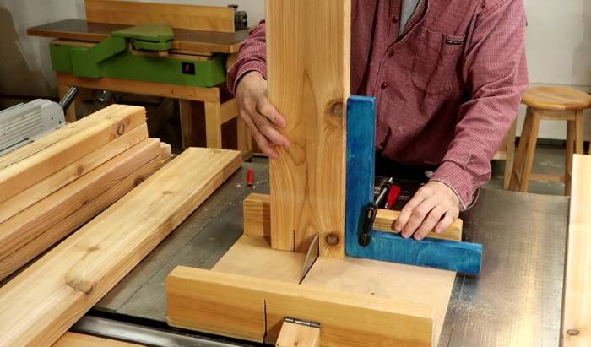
(1) Which of these two is further from the camera: the green woodworking machine seen at 138,59, the wooden beam seen at 381,223? Answer in a sentence.
Solution: The green woodworking machine is further away.
(2) Point 316,159 is how far from the camera? Tell me briefly.
Solution: Around 2.14 m.
(3) Is the distance from the camera to point 167,75 greater than the distance to point 338,273?
Solution: Yes.
(4) distance from camera to point 182,46? Answer in a sentence.
Solution: That's 4.05 m.
(5) If you stretched a string from the wooden beam seen at 381,223 straight to point 316,159, how long would it be? Tell me briefly.
Solution: Estimated: 0.20 m.
(6) Roughly how far is the green woodworking machine seen at 138,59 from point 338,273 in the actual scene? Tell me briefly.
Solution: Best guess: 2.22 m.
